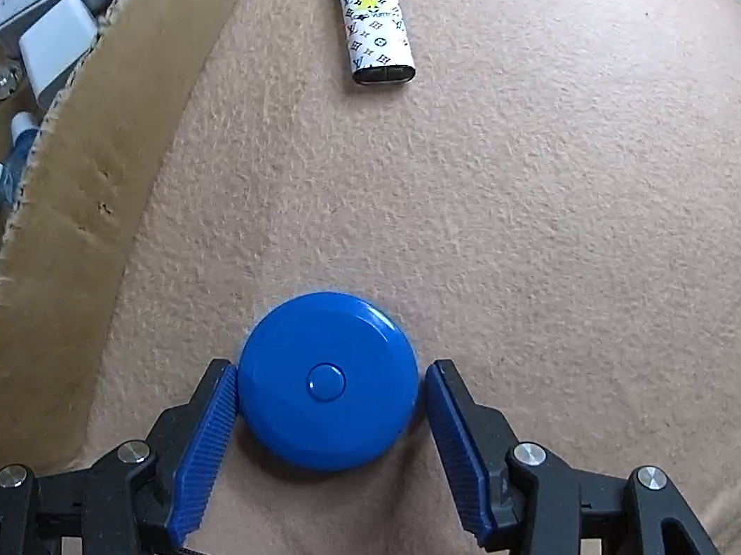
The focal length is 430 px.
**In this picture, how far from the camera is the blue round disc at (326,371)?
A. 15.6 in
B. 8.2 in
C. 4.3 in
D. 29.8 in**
C

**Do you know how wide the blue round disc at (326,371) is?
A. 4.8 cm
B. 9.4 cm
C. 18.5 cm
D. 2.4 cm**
A

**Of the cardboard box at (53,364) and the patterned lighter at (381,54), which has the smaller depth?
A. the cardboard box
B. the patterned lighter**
A

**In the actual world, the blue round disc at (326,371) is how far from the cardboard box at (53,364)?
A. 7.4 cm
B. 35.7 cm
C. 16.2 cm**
A

